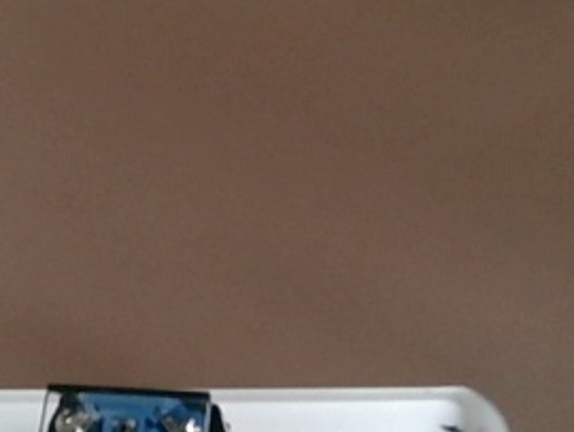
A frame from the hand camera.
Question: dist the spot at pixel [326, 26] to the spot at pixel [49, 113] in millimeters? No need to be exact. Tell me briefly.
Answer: Straight line: 182 mm.

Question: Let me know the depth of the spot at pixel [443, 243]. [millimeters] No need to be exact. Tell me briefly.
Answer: About 470 mm from the camera.

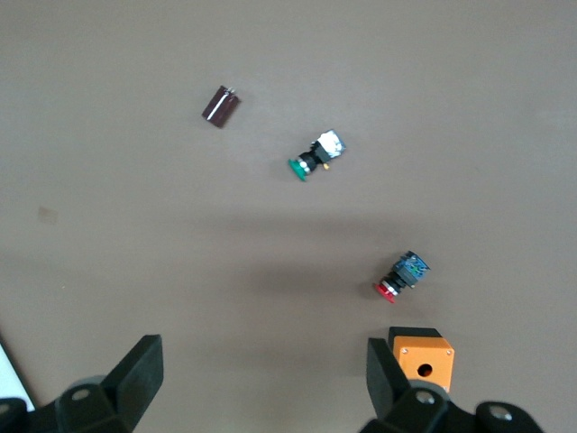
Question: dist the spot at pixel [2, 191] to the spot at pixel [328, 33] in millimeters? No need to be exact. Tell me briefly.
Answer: Straight line: 543 mm.

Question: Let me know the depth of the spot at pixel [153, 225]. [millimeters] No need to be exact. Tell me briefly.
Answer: About 534 mm from the camera.

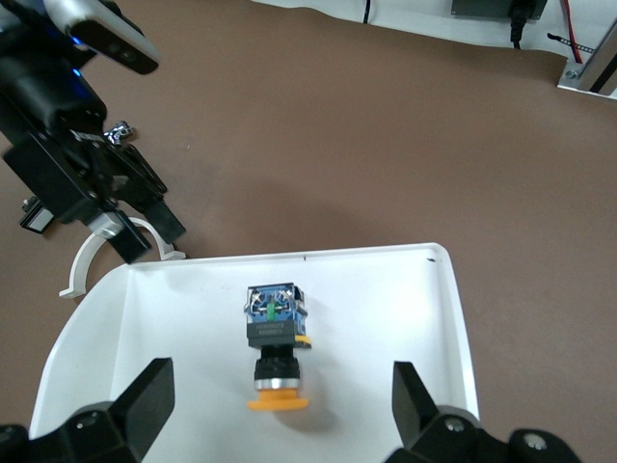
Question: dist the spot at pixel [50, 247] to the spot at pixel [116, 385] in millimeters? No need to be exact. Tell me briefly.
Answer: Straight line: 438 mm.

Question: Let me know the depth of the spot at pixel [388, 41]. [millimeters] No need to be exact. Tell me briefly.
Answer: About 564 mm from the camera.

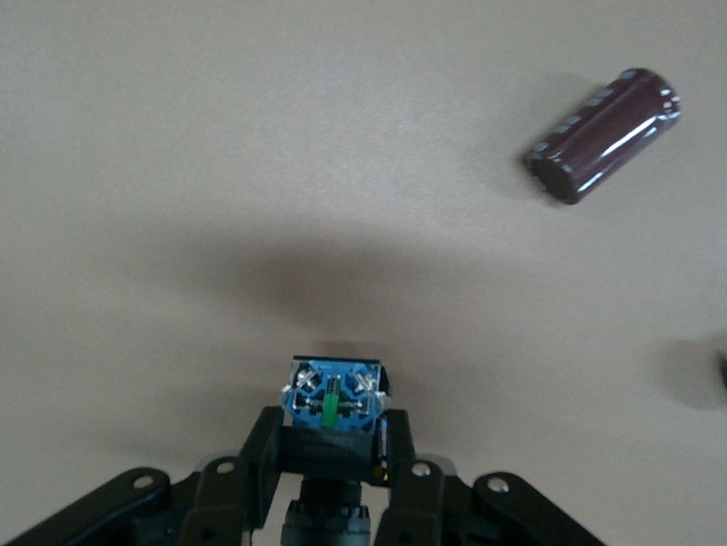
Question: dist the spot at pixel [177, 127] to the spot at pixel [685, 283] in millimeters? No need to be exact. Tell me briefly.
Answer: Straight line: 241 mm.

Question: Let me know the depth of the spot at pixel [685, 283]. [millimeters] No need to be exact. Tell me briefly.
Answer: About 204 mm from the camera.

